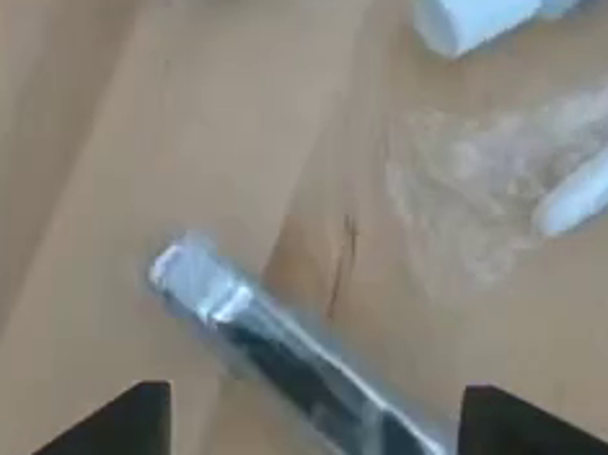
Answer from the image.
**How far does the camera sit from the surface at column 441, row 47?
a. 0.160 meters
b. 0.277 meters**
a.

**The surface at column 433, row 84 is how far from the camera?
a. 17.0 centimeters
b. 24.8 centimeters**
a.

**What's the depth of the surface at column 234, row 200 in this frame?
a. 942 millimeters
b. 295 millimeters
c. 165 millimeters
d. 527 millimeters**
c.

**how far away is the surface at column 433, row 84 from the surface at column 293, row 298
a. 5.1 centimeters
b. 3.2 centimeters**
a.

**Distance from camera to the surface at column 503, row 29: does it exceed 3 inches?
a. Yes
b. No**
a.

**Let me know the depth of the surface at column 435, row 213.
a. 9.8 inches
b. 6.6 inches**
b.

